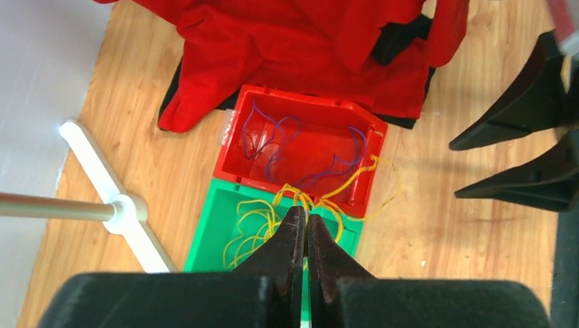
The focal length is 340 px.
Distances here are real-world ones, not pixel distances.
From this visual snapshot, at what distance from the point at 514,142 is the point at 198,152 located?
1.384 ft

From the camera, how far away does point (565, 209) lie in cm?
23.6

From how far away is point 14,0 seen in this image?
1.579 ft

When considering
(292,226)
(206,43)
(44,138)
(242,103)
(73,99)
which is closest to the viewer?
(292,226)

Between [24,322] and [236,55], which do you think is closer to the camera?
[236,55]

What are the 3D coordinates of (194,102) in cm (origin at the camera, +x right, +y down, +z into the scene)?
(-13.2, -8.6, 49.2)

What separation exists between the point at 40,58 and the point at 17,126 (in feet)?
0.342

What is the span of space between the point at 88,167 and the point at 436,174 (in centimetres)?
50.1

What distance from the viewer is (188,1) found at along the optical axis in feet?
1.578

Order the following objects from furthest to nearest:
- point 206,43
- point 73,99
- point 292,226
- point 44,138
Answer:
1. point 73,99
2. point 44,138
3. point 206,43
4. point 292,226

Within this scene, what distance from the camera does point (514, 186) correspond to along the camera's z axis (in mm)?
230

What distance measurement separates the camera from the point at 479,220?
1.283 feet

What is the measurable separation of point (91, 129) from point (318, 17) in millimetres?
404

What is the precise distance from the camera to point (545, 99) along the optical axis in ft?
0.759

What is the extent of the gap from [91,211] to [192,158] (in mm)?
145

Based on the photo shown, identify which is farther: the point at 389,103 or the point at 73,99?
the point at 73,99

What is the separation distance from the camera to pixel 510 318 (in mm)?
31

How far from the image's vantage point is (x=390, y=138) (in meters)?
0.442

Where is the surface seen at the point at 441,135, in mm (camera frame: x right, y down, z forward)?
(193, -36, 425)

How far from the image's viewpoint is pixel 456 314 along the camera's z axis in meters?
0.031

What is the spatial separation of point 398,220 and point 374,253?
50mm

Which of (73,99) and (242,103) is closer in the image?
(242,103)

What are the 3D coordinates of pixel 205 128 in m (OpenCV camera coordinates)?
(-0.124, -0.052, 0.519)
